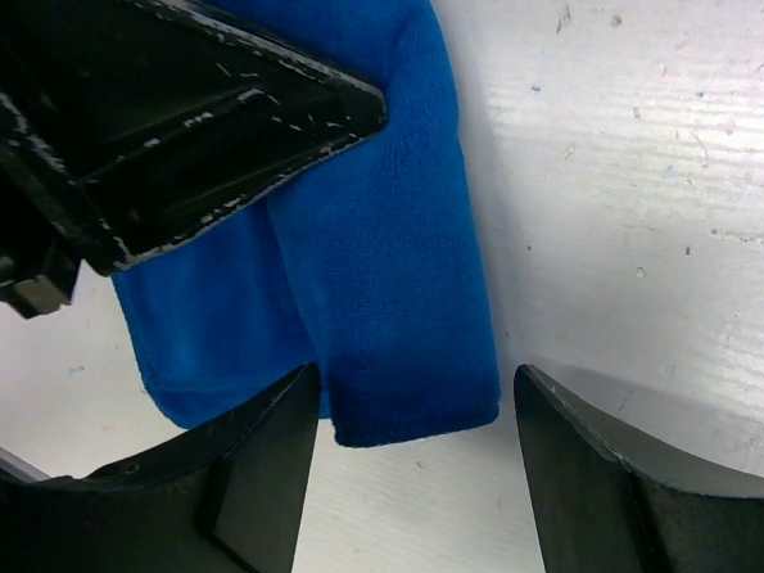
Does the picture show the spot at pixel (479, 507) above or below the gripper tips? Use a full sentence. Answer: In the picture, the spot at pixel (479, 507) is below the gripper tips.
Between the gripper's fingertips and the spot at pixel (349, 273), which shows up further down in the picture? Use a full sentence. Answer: The gripper's fingertips are further down in the picture.
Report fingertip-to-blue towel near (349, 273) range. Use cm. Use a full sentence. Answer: The blue towel near (349, 273) sits 4 centimeters from the gripper's fingertips.
